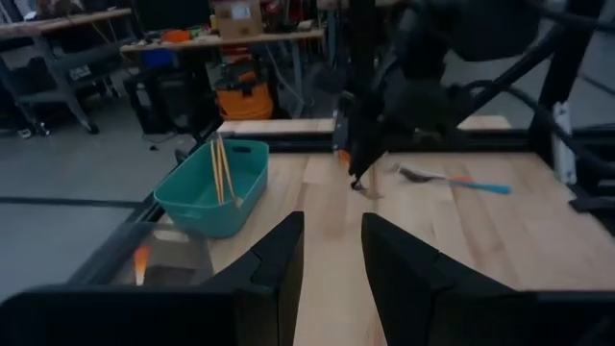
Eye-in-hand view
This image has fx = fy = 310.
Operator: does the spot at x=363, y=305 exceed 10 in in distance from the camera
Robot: yes
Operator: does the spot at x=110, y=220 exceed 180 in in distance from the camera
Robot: no
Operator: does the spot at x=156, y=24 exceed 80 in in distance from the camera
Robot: yes
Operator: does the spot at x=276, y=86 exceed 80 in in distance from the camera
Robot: yes
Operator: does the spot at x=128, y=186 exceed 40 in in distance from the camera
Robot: yes
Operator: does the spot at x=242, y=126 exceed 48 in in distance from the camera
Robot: no
